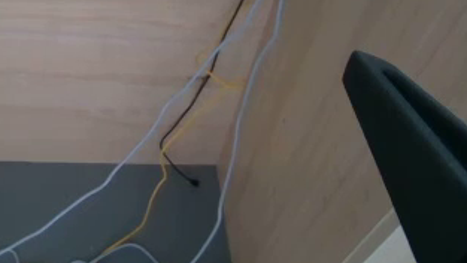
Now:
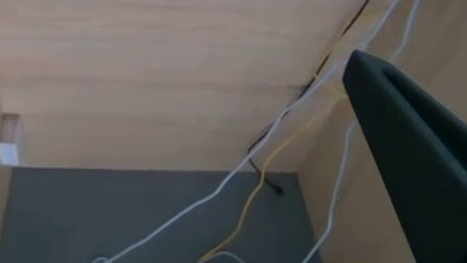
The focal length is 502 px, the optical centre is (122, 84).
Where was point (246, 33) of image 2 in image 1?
[132, 23]
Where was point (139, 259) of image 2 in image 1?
[44, 249]
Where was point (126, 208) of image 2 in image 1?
[37, 199]
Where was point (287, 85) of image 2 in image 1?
[186, 76]
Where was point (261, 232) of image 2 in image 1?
[171, 224]
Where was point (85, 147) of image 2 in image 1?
out of view
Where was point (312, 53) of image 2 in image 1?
[203, 43]
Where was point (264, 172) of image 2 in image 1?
[182, 165]
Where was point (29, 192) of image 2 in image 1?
out of view
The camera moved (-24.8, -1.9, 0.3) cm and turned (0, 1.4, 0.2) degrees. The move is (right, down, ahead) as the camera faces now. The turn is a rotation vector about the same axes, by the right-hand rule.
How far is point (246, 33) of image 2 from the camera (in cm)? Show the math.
In image 1: (132, 23)
Lens distortion: small
With the camera's turn undone = (132, 23) rotated by (0, -1.4, -0.2) degrees = (120, 23)
Parallax in x = 120 − 246 = -126 px
Pixels from centre = 120 − 122 = -2 px
Depth = (focal length × move right − pixels from centre × move ahead) ÷ parallax = (502 × (-24.8) − (-2) × 0.3) ÷ (-126) = (-12449.6 − (-0.6)) ÷ (-126) = -12449 ÷ (-126) = 98.8 cm
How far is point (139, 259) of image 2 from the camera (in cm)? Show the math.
In image 1: (44, 249)
Lens distortion: small
With the camera's turn undone = (44, 249) rotated by (0, -1.4, -0.2) degrees = (32, 250)
Parallax in x = 32 − 139 = -107 px
Pixels from centre = 32 − 122 = -90 px
Depth = (focal length × move right − pixels from centre × move ahead) ÷ parallax = (502 × (-24.8) − (-90) × 0.3) ÷ (-107) = (-12449.6 − (-27)) ÷ (-107) = -12422.6 ÷ (-107) = 116.1 cm
